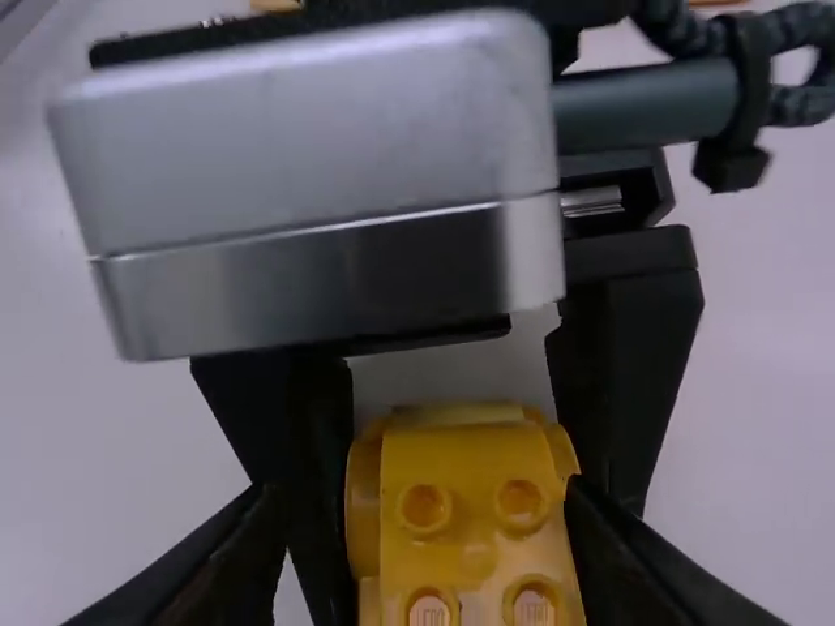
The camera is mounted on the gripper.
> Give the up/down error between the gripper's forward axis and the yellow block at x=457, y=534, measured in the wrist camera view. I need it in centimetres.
down by 0.1 centimetres
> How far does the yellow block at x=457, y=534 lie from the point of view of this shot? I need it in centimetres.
9.0 centimetres
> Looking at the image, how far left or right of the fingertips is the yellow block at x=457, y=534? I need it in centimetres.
right by 0.6 centimetres
